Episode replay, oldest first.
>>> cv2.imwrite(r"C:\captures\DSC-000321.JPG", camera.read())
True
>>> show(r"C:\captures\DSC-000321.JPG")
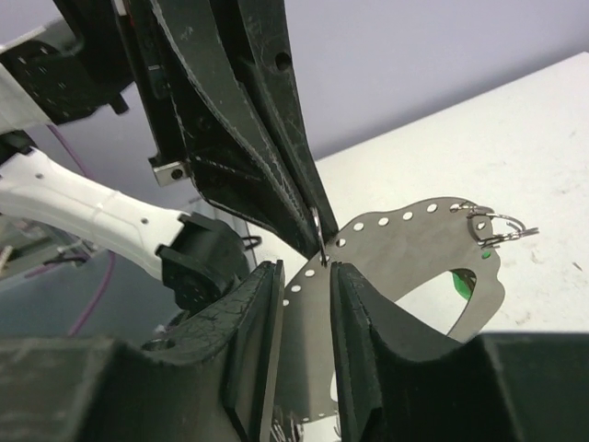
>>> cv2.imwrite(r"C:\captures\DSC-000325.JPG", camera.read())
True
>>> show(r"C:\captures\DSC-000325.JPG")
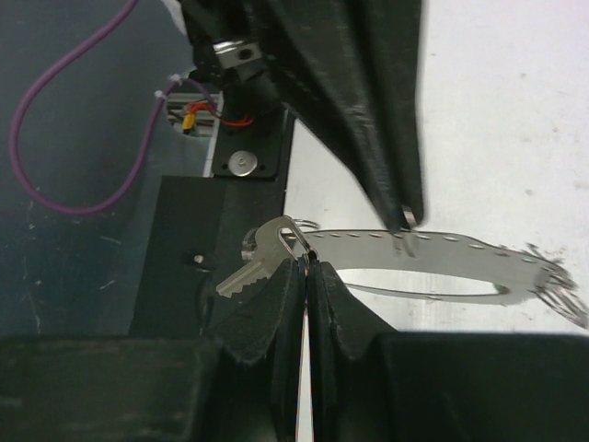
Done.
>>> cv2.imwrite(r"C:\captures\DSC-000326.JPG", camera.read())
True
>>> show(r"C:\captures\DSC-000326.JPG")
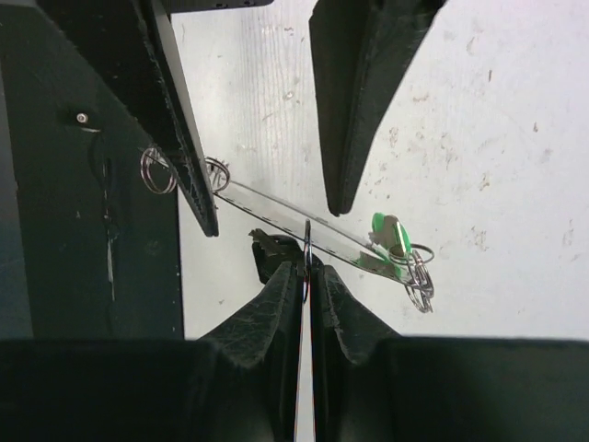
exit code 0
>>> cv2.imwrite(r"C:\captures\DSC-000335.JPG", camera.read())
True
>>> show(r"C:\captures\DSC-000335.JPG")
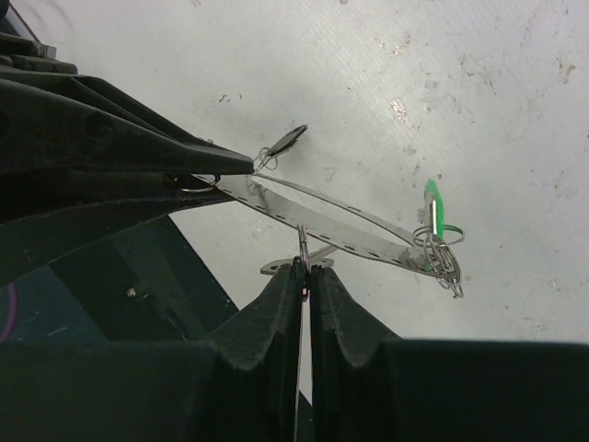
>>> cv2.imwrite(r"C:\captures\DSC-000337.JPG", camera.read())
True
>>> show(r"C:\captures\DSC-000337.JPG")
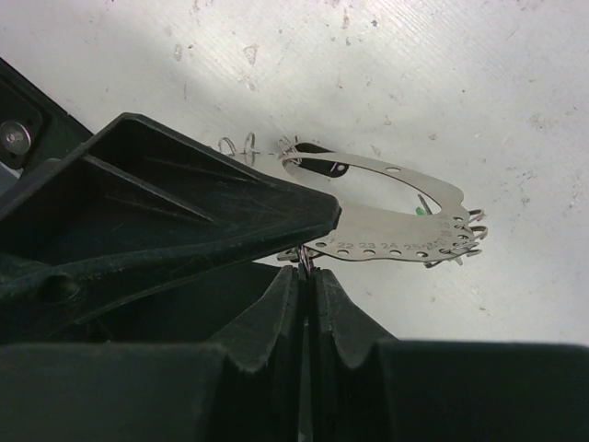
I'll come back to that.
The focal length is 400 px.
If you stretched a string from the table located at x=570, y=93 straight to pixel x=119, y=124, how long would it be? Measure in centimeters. roughly 29.6 centimeters
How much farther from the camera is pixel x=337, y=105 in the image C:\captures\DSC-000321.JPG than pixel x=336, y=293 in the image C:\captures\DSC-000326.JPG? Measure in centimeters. 58.7 centimeters
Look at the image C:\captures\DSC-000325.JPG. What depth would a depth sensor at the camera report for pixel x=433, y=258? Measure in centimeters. roughly 17.7 centimeters
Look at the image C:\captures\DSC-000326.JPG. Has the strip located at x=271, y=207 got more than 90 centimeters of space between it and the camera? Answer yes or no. no
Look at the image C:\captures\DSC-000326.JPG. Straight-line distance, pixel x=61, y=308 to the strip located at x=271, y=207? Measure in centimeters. roughly 21.9 centimeters
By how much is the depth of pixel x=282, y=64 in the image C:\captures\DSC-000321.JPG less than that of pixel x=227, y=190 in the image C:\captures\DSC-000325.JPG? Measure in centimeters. 24.9 centimeters
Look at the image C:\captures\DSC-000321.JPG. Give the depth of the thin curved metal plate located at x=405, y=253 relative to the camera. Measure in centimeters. roughly 16.0 centimeters
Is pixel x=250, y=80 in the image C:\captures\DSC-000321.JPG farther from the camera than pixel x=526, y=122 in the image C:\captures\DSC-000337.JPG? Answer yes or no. no
